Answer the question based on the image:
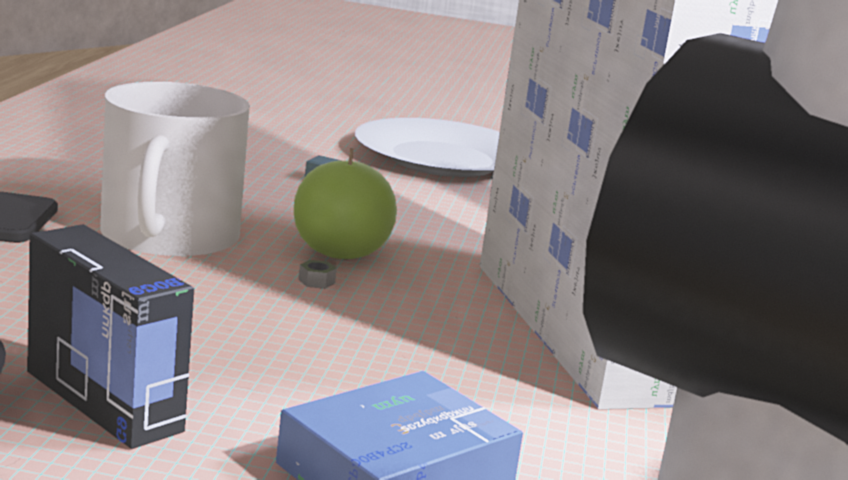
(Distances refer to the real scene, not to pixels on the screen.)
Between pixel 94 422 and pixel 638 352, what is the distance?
30.8cm

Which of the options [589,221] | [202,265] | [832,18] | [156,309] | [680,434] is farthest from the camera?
[202,265]

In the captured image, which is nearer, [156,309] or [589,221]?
[156,309]

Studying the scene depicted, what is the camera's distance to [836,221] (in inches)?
11.70

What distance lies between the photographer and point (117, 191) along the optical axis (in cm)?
76.2

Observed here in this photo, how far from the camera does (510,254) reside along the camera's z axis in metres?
0.760

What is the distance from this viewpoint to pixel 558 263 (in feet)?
2.266

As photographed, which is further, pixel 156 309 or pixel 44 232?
pixel 44 232

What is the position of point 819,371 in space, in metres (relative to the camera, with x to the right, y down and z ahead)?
(0.096, 0.032, 0.305)

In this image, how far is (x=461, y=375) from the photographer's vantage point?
2.160 ft

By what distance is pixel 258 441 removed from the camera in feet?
1.863

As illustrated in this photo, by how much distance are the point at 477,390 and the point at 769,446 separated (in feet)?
1.063

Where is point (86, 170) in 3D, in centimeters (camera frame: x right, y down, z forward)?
(-24.2, -5.0, 90.1)

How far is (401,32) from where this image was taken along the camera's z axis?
1558mm

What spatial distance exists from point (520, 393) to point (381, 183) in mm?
191

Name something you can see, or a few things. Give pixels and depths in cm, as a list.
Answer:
- box (109,333): 54.3 cm
- nut (317,274): 74.3 cm

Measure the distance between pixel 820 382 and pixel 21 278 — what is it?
1.688 ft

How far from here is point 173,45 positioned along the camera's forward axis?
132.7 centimetres
